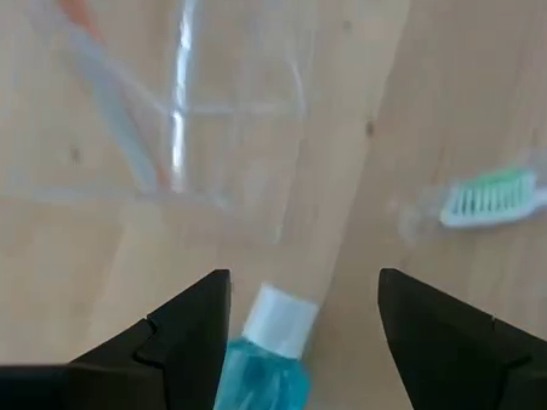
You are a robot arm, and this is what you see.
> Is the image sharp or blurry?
Blurry
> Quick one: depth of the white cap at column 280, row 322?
About 15.0 cm from the camera.
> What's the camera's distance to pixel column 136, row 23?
Roughly 19.3 cm from the viewpoint.
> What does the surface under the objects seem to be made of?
It seems to be made of wood.
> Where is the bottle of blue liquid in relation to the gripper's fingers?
The bottle is between the two black gripper fingers.
